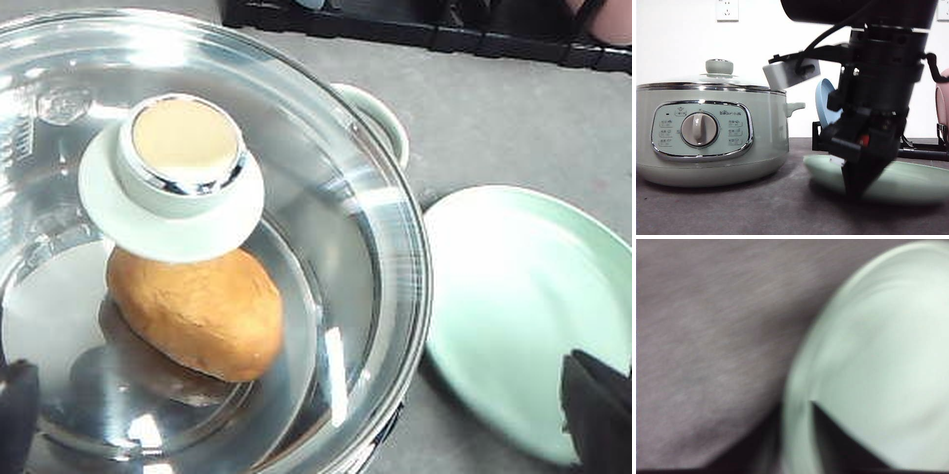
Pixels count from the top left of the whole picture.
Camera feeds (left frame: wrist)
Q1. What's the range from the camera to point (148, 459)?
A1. Maybe 37.8 cm.

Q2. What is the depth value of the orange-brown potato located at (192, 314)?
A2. Roughly 34.6 cm from the viewpoint.

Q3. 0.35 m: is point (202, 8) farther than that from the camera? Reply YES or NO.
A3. YES.

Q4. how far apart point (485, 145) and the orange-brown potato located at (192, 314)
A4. About 34.7 cm, straight-line.

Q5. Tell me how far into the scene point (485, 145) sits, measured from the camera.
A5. The camera is 61.2 cm from point (485, 145).

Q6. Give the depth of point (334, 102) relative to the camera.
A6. Maybe 38.6 cm.

